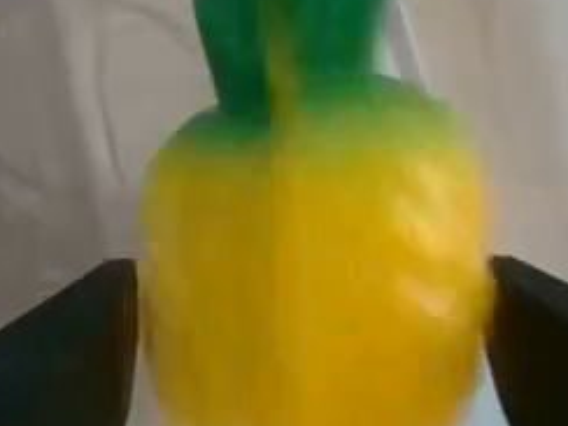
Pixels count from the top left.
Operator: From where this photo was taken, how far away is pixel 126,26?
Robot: 13.4 cm
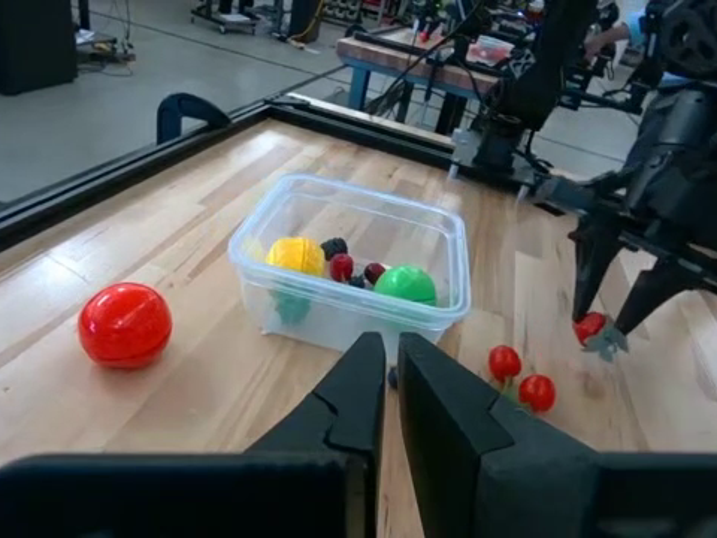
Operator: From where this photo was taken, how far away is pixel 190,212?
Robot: 48.3 cm
